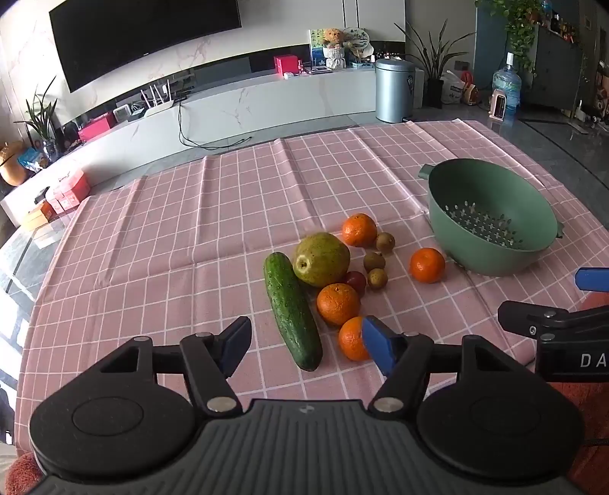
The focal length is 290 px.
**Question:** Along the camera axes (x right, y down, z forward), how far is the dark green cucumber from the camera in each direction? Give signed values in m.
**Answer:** [-0.010, 0.064, 0.273]

